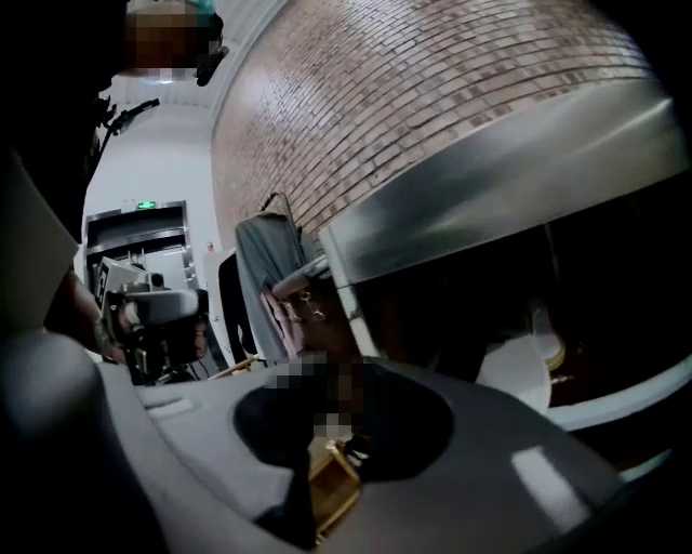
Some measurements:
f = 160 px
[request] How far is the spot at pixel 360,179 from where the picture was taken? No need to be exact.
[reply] 65 cm
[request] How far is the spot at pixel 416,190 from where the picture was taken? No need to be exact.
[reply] 12 cm
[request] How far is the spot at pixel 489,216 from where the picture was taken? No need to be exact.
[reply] 9 cm
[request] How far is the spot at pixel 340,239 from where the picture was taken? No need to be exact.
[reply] 18 cm
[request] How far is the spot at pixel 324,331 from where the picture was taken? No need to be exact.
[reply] 30 cm
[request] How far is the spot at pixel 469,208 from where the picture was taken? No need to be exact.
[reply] 9 cm
